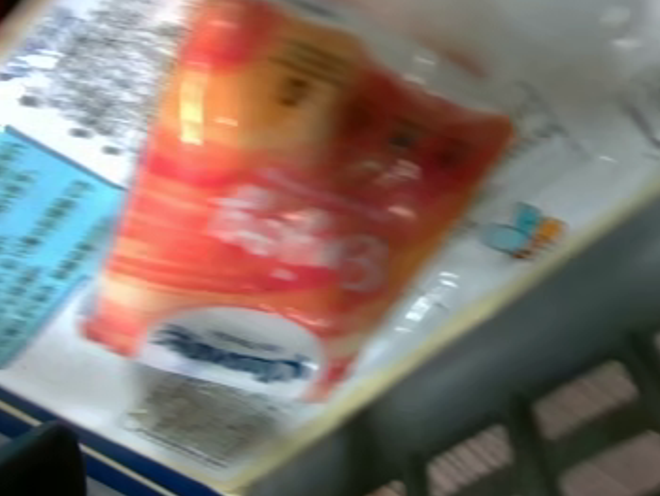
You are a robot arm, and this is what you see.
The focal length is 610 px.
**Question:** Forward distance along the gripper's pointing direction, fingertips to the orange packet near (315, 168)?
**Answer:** Only counting the approach direction, the orange packet near (315, 168) is forward of the fingertip plane by 2.2 cm.

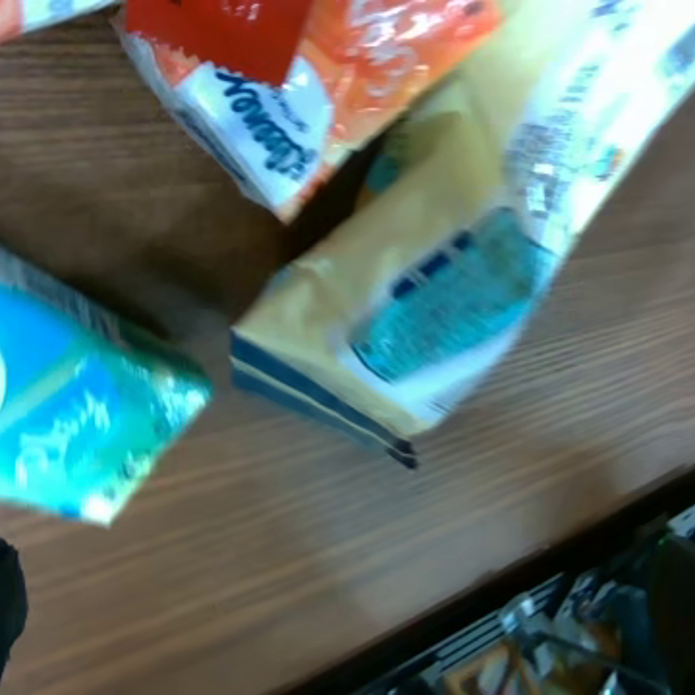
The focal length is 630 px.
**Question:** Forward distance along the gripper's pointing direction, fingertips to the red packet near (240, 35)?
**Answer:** Only counting the approach direction, the red packet near (240, 35) is forward of the fingertip plane by 5.4 cm.

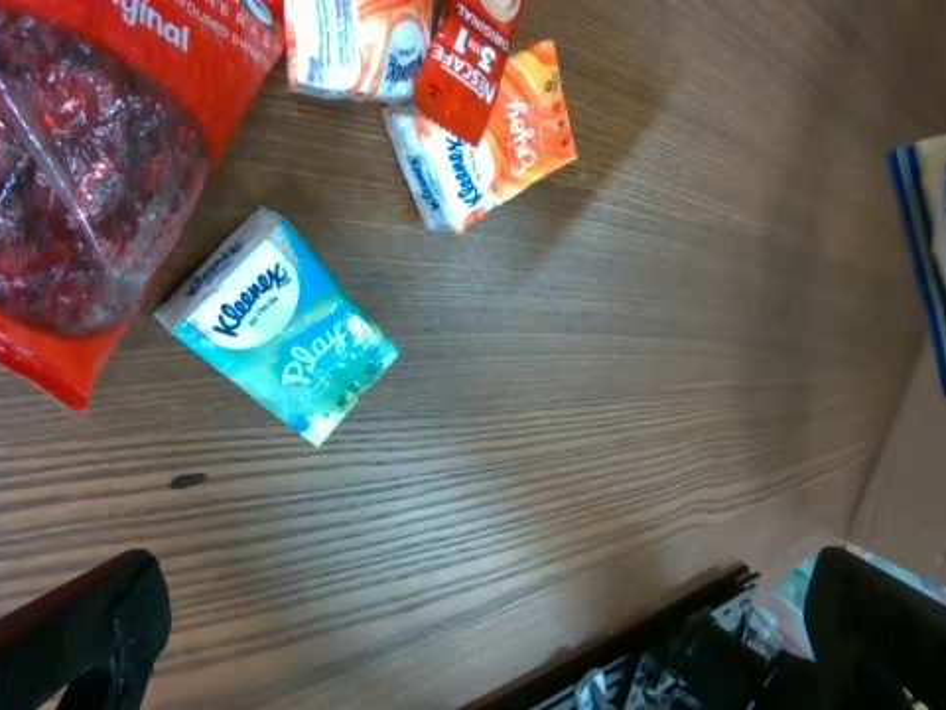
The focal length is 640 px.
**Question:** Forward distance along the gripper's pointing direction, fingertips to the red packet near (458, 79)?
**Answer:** Only counting the approach direction, the red packet near (458, 79) is forward of the fingertip plane by 17.4 cm.

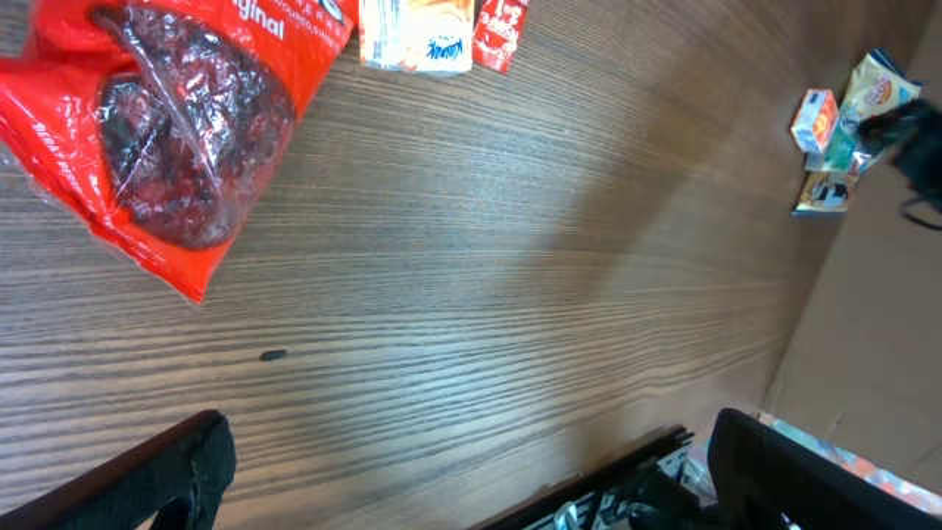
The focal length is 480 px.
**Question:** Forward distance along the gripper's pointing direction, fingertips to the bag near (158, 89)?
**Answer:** Only counting the approach direction, the bag near (158, 89) is forward of the fingertip plane by 7.8 cm.

